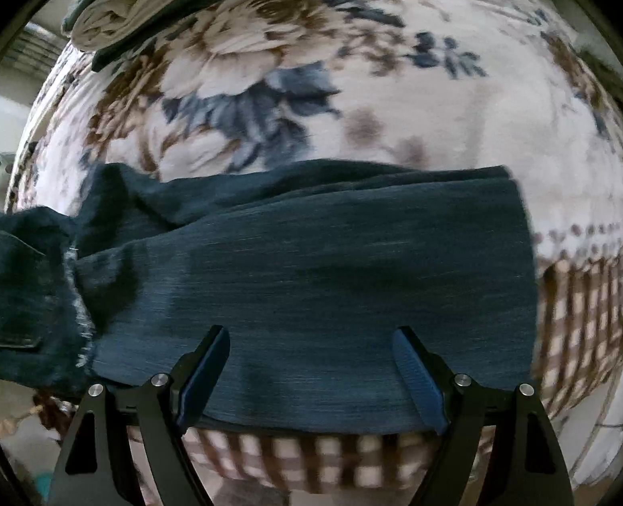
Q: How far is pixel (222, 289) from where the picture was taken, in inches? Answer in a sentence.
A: The distance between the lens and pixel (222, 289) is 5.1in.
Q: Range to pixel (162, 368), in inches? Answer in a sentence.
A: The distance from the camera to pixel (162, 368) is 5.0in.
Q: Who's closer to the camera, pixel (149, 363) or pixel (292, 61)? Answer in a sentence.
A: In this photo, of pixel (149, 363) and pixel (292, 61), the one closer to the camera is pixel (149, 363).
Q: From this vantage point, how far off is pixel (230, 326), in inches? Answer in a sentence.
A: The range from the camera to pixel (230, 326) is 5.0in.
